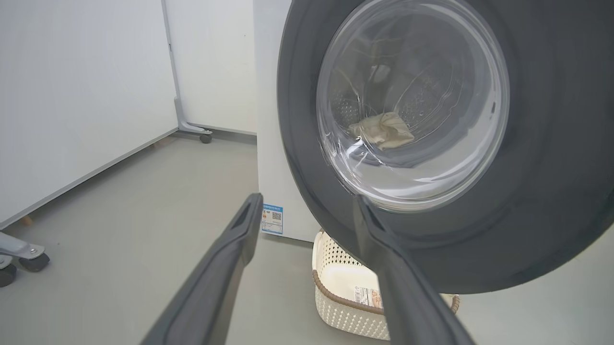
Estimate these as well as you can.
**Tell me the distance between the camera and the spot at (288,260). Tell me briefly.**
It's about 25.3 inches away.

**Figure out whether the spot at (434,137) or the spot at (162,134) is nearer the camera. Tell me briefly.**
That's the spot at (434,137).

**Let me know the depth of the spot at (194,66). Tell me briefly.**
Depth: 43.9 inches.

